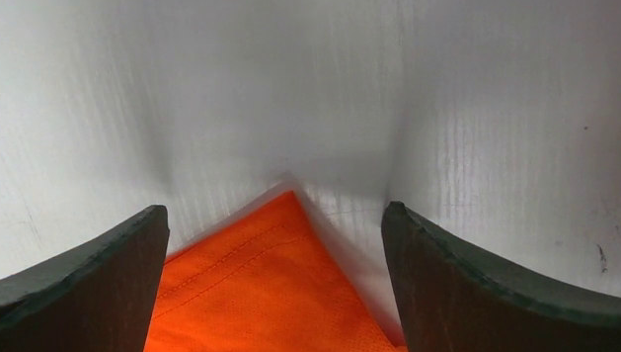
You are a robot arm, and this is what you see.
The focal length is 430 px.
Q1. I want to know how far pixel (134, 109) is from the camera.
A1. About 143 mm

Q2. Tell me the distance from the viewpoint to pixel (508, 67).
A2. About 132 mm

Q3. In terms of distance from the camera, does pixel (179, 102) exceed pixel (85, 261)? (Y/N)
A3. Y

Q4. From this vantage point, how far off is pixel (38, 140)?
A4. About 149 mm

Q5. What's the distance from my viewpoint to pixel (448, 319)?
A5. About 96 mm

